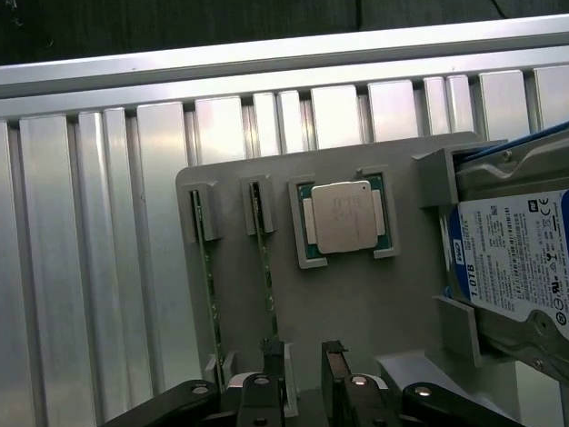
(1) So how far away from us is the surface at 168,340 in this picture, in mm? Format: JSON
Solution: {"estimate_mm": 238}
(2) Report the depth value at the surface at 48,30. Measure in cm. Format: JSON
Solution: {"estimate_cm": 110.1}
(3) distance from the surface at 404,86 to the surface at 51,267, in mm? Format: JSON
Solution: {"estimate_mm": 272}
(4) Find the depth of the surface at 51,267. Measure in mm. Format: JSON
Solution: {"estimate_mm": 240}
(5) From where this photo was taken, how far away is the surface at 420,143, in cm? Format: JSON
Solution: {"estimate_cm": 24.2}
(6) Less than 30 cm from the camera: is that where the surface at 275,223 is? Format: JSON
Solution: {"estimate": true}
